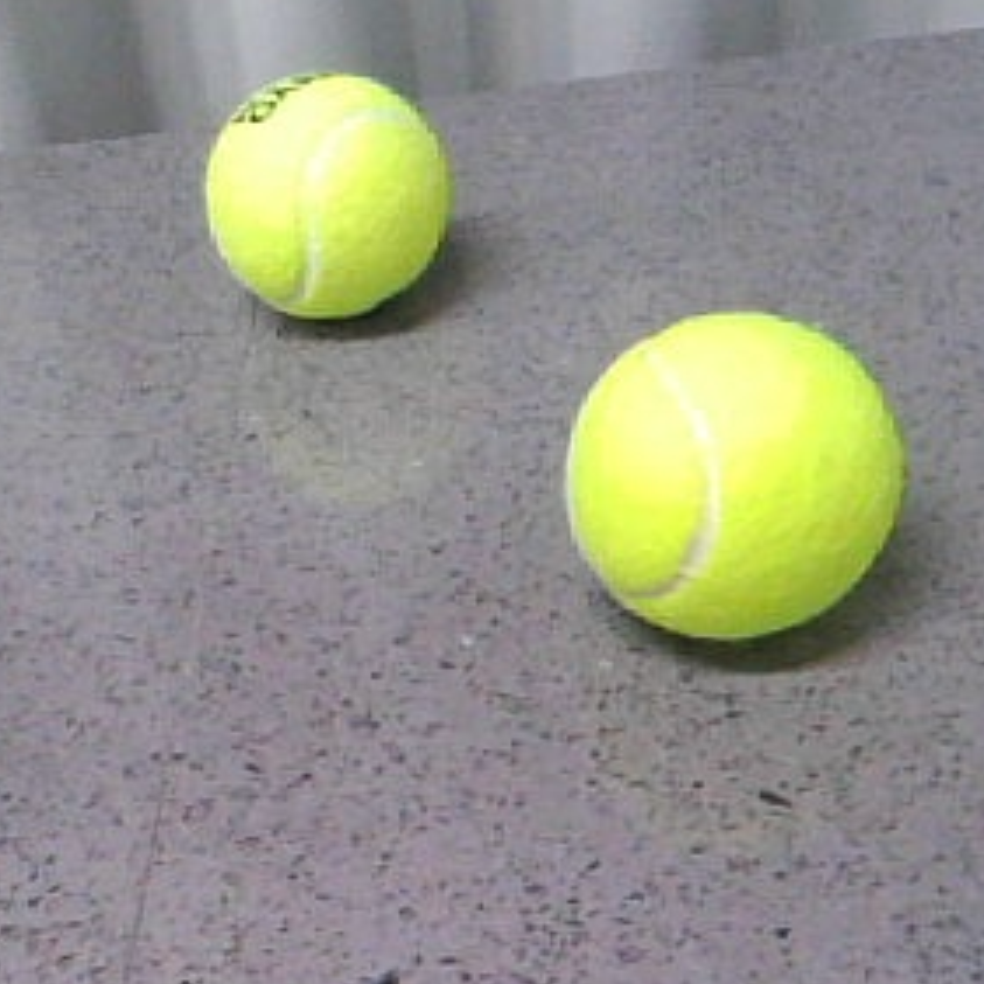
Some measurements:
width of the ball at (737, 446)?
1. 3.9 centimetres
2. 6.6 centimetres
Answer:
2. 6.6 centimetres
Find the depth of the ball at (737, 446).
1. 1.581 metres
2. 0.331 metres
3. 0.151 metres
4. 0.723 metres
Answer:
2. 0.331 metres
